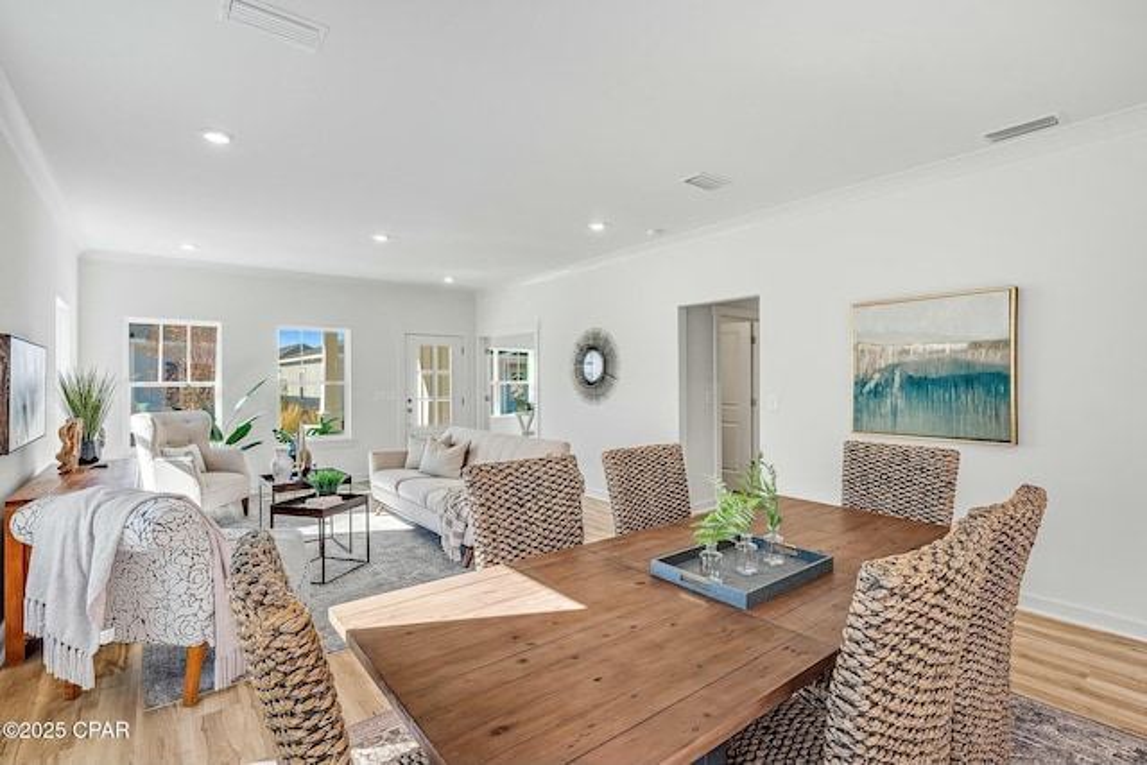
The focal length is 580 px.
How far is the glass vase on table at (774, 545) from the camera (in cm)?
178.0
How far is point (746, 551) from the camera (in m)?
1.73
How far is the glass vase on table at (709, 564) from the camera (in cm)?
164.0
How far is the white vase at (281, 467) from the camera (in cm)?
446.9
